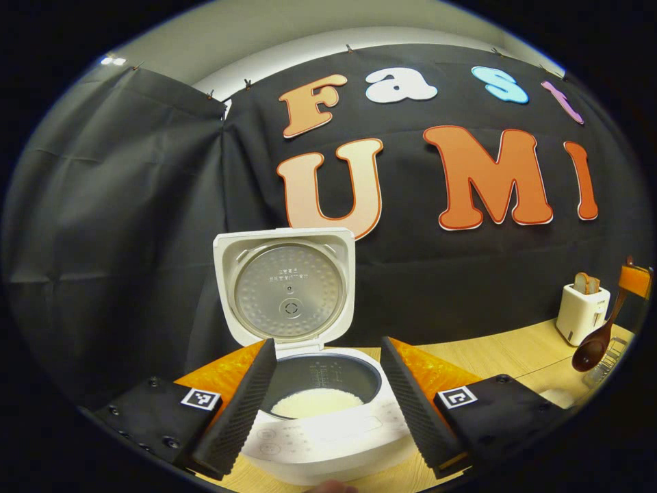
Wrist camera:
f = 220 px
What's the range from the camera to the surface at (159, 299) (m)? 0.496 m.
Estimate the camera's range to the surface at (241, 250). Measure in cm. 33.0 cm.
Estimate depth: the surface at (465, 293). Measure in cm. 49.2 cm.
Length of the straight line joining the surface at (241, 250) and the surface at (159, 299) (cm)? 44.2 cm.
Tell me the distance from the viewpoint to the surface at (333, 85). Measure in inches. 24.1 in.
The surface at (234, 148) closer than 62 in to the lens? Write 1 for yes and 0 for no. 1
